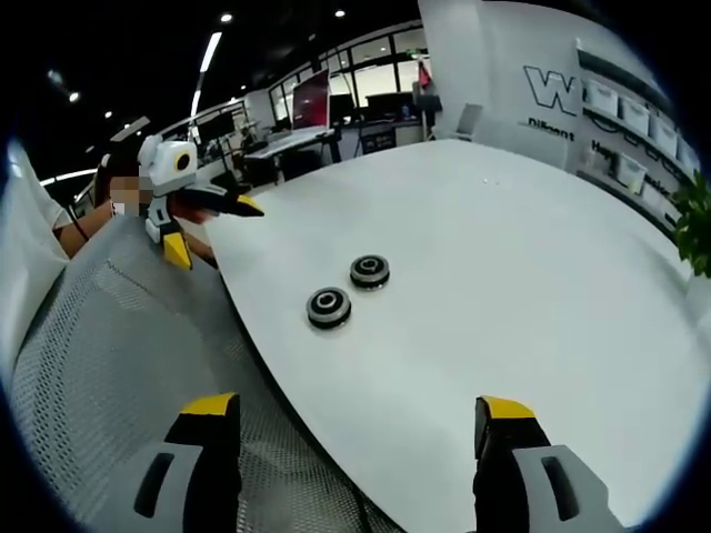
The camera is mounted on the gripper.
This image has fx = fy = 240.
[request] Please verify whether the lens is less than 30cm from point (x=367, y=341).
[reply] yes
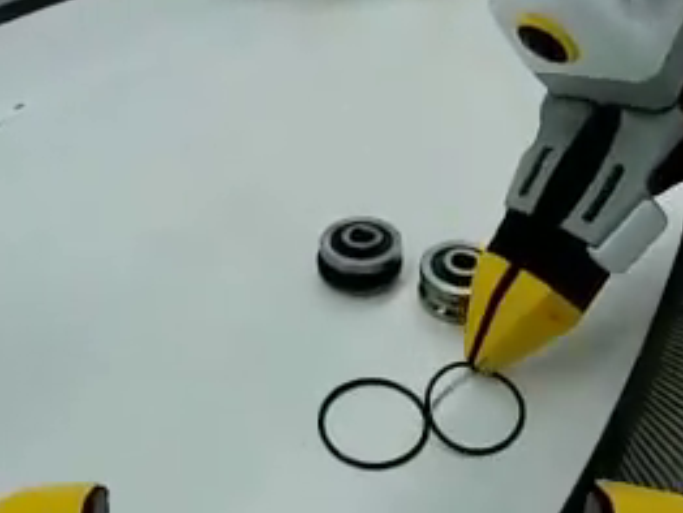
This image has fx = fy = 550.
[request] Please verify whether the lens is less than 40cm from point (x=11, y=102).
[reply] no
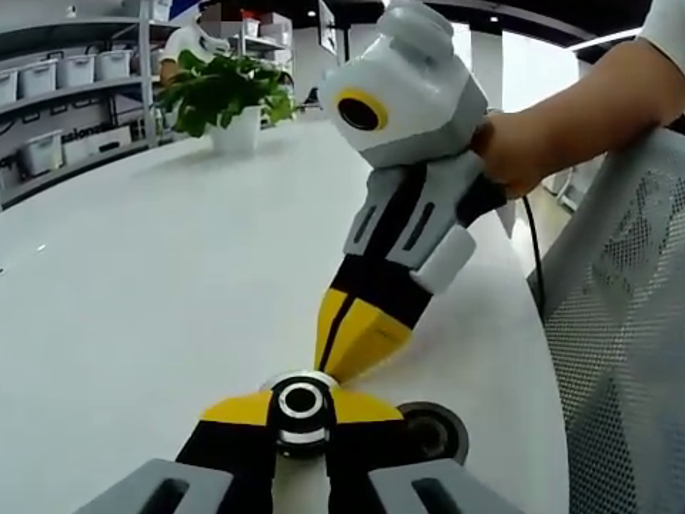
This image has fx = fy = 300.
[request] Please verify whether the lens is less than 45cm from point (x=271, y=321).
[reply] yes
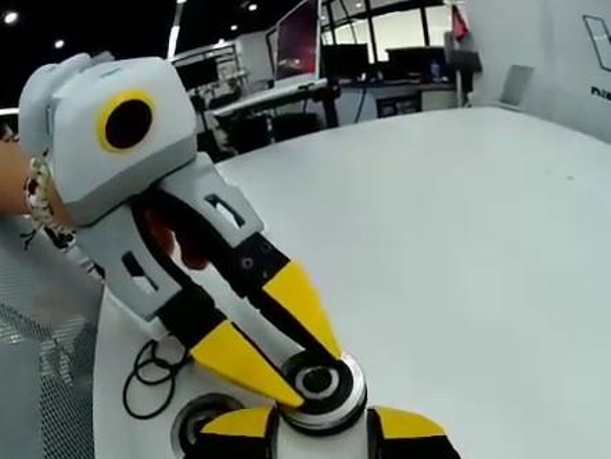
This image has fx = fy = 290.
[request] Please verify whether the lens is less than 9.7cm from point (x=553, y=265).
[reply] no
